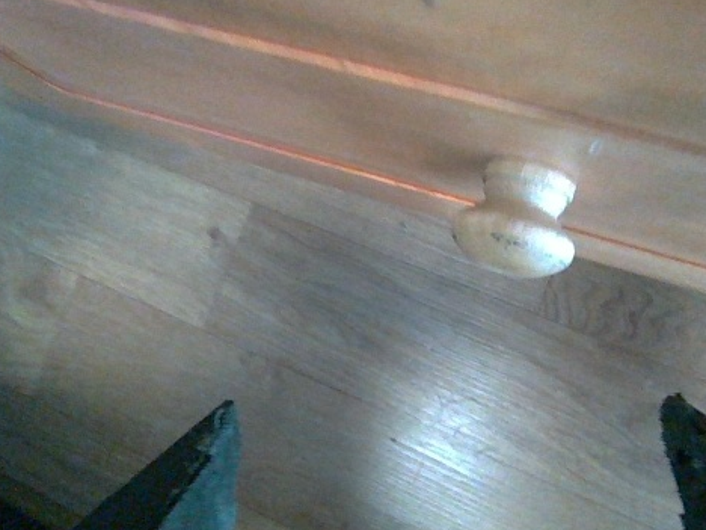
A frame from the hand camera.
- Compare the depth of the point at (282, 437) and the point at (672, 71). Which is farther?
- the point at (282, 437)
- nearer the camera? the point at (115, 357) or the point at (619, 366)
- the point at (619, 366)
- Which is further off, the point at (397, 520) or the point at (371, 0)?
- the point at (397, 520)
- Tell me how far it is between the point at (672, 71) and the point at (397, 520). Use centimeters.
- roughly 42.2 centimeters
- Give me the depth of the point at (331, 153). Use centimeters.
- roughly 16.0 centimeters
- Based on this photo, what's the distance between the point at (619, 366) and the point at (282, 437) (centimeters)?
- roughly 25.6 centimeters
